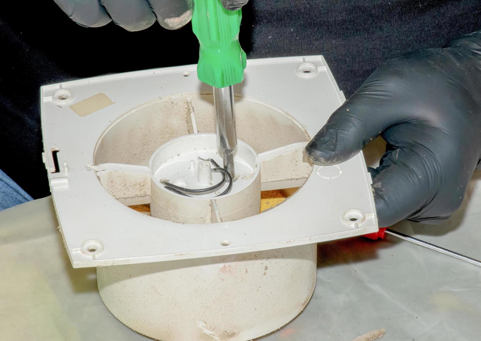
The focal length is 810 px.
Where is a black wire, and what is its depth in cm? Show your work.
Position in the image: (203, 190)
Edges: (167, 189), (231, 176)
Apparent size = √((231 − 167)² + (189 − 176)²) = 65 px
Physical size ≈ 3.1 cm
Distance from the camera = focal length × physical size ÷ apparent size = 810 × 3.1 ÷ 65 = 38.6 cm
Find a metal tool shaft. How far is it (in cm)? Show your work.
Position in the image: (225, 125)
Edges: (222, 87), (233, 176)
Apparent size = √((233 − 222)² + (176 − 87)²) = 90 px
Physical size ≈ 4.1 cm
Distance from the camera = focal length × physical size ÷ apparent size = 810 × 4.1 ÷ 90 = 36.9 cm
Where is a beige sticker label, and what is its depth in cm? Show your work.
Position in the image: (91, 104)
Edges: (72, 109), (109, 98)
Apparent size = √((109 − 72)² + (109 − 98)²) = 39 px
Physical size ≈ 1.9 cm
Distance from the camera = focal length × physical size ÷ apparent size = 810 × 1.9 ÷ 39 = 39.5 cm
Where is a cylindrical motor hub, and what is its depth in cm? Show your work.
Position in the image: (197, 179)
Edges: (151, 175), (259, 189)
Apparent size = √((259 − 151)² + (189 − 175)²) = 109 px
Physical size ≈ 5.3 cm
Distance from the camera = focal length × physical size ÷ apparent size = 810 × 5.3 ÷ 109 = 39.4 cm
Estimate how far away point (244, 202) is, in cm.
36.9
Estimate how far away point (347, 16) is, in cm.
45.1
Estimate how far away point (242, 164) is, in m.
0.407
